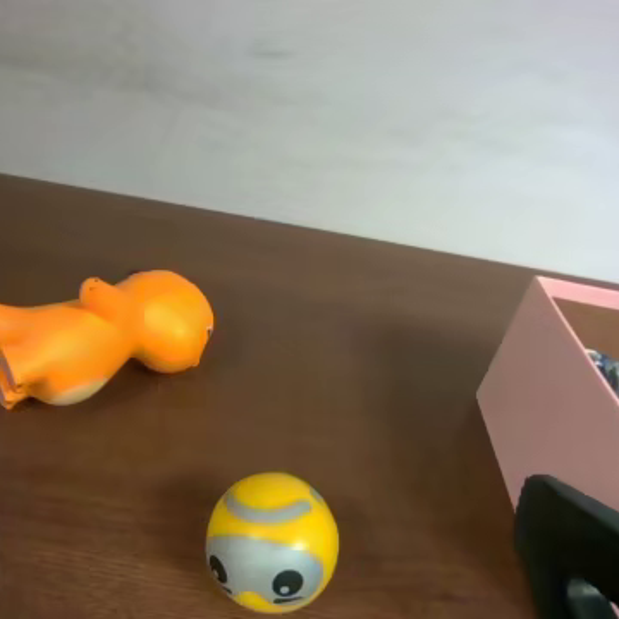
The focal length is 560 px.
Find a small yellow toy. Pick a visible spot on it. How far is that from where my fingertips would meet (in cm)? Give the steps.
Where the fingertips would meet: at (250, 508), depth: about 9.5 cm
Small yellow toy: at (272, 542), depth: about 22.0 cm
Ahead = object depth - fingertip depth = 22.0 - 9.5 = 12.5 cm
Right of the fingertips: about 0.8 cm
Down from the fingertips: about 5.8 cm
Total distance = sqrt(ahead^2 + right^2 + down^2) = sqrt(12.5^2 + 0.8^2 + 5.8^2) = 13.8 cm
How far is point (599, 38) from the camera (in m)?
0.507
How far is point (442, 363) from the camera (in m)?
0.439
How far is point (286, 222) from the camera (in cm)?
62.9
